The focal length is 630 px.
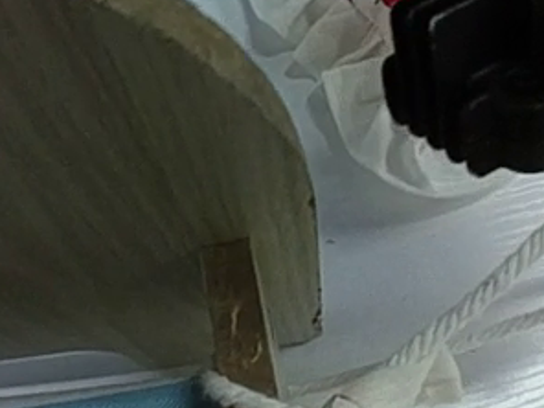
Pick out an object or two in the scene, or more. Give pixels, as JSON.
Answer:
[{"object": "white cord", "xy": [539, 250]}]

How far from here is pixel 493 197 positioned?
280mm

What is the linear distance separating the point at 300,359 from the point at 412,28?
197mm

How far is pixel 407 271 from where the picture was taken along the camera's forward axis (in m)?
0.271

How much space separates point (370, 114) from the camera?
0.271 metres

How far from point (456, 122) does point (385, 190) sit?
207 millimetres

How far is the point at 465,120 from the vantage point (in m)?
0.080

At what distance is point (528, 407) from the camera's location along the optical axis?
0.239 m

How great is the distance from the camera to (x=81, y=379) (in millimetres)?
259

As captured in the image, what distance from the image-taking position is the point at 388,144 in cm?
27.0

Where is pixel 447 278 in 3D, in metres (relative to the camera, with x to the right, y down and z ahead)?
(0.077, 0.033, 0.267)

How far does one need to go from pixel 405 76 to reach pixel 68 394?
0.223 metres

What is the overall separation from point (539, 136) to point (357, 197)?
0.212 metres

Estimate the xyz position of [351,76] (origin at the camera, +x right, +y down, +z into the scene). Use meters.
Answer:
(0.037, -0.058, 0.283)

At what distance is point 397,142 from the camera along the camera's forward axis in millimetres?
270
